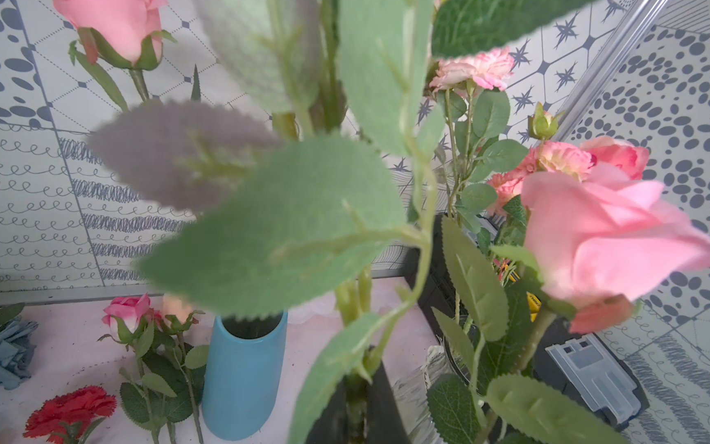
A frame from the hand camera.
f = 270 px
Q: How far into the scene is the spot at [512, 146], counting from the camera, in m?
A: 0.265 m or so.
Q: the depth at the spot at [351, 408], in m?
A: Close to 0.075 m.
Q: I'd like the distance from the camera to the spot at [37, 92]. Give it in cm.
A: Roughly 29.5 cm.
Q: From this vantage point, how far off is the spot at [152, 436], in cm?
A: 33.9 cm or so.
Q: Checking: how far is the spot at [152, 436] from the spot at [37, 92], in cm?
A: Approximately 38.7 cm.
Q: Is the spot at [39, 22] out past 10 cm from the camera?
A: Yes.
